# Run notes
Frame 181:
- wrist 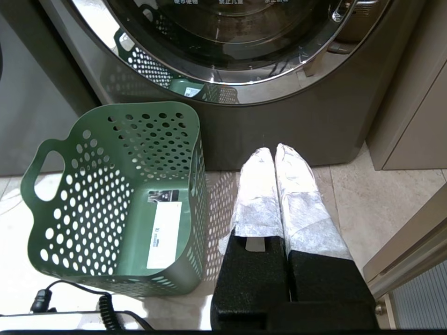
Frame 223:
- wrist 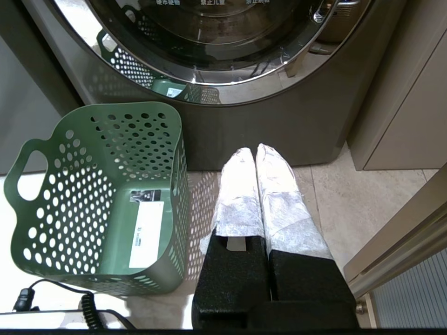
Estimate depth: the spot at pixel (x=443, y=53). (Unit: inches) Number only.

21.4

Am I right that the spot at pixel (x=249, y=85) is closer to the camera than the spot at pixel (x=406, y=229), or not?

no

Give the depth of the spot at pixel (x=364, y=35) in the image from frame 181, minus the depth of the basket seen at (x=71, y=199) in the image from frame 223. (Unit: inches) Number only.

-6.4

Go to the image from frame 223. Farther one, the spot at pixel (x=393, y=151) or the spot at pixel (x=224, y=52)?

spot at pixel (x=393, y=151)

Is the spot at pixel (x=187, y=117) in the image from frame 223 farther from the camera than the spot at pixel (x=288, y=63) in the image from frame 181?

yes

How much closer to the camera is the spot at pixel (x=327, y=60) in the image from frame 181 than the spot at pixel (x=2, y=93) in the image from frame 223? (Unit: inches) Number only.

5.3

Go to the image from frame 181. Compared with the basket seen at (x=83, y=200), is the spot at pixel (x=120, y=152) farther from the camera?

yes

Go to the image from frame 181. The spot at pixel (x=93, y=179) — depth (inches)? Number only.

28.7

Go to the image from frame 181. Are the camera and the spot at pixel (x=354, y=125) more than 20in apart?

yes

